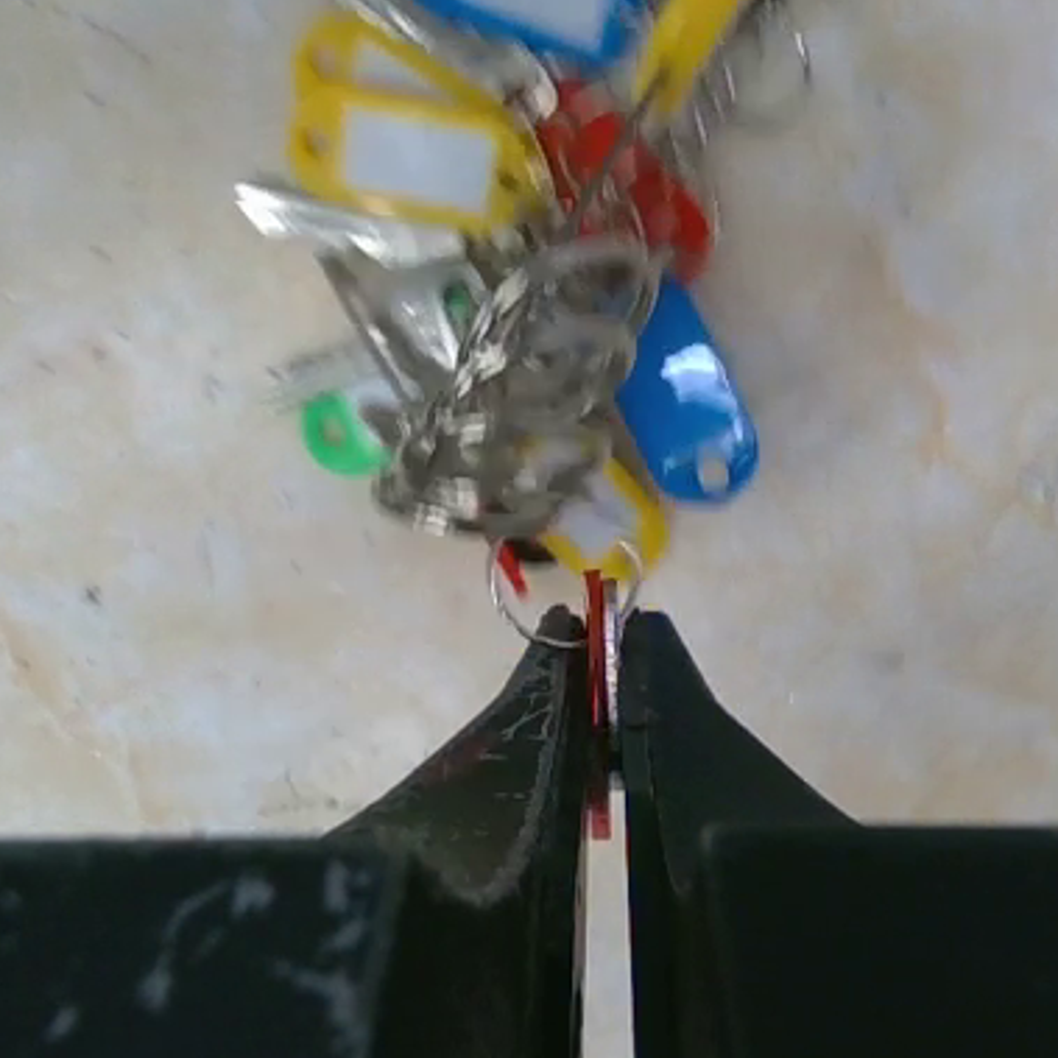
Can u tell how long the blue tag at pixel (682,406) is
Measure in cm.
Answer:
I'd put the blue tag at pixel (682,406) at 3.7 cm.
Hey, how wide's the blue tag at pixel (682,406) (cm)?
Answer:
Just about 2.2 cm.
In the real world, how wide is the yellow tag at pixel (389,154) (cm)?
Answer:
It's about 2.2 cm across.
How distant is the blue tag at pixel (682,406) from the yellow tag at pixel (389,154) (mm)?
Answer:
Looks like 73 mm.
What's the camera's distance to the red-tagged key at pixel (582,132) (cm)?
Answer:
Estimated at 20.4 cm.
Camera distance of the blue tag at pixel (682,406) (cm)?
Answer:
Maybe 20.5 cm.
